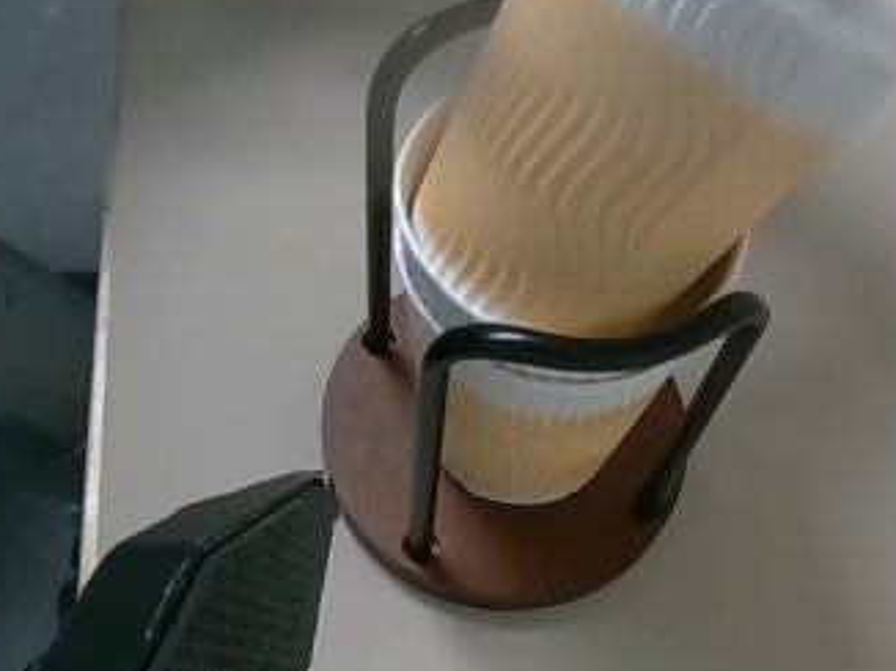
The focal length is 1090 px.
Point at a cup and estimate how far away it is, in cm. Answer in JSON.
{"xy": [685, 48], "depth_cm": 15.5}
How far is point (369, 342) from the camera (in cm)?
30.2
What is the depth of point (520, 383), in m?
0.222
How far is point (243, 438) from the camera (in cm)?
29.4
